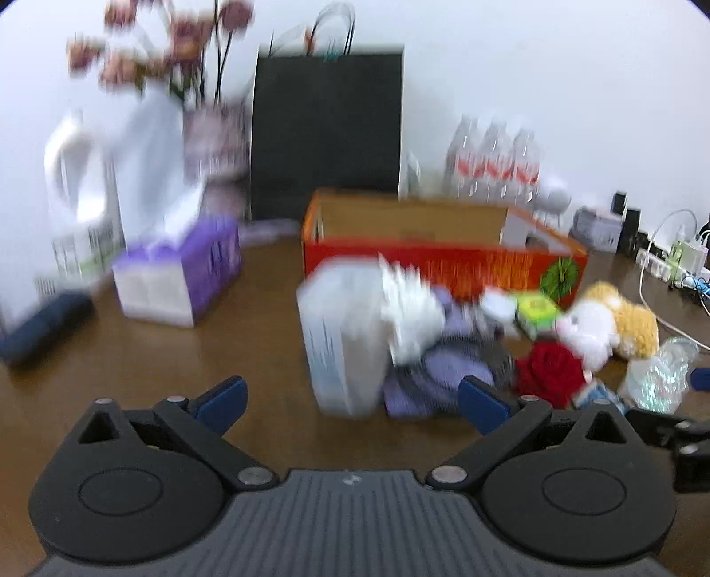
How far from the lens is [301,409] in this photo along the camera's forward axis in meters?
0.21

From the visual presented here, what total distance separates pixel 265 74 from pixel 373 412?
534mm

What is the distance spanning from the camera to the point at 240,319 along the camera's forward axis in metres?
0.31

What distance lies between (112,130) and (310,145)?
1.826 ft

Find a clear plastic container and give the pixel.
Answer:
(342, 351)

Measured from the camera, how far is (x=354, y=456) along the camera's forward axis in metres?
0.18

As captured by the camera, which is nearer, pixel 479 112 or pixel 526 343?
pixel 526 343

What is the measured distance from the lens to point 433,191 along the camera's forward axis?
2.035 feet

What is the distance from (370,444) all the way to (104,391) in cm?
21.0

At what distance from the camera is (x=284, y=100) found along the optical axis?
0.47 meters

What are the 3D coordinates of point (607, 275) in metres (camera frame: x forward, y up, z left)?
(0.456, 0.039, -0.446)

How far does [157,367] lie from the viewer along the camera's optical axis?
23.6cm

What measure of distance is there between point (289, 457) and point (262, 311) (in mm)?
175

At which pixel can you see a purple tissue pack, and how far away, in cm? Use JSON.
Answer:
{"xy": [178, 284], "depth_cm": 27.7}

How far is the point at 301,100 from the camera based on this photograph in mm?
474

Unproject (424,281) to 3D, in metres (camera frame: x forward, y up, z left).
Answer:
(0.327, 0.016, -0.071)

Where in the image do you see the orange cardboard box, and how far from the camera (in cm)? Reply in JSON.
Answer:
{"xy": [444, 262], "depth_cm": 31.8}

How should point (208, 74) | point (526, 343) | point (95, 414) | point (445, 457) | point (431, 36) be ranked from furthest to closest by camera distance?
point (431, 36)
point (208, 74)
point (526, 343)
point (445, 457)
point (95, 414)

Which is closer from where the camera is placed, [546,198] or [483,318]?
[483,318]

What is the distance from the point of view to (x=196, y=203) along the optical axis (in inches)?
12.52
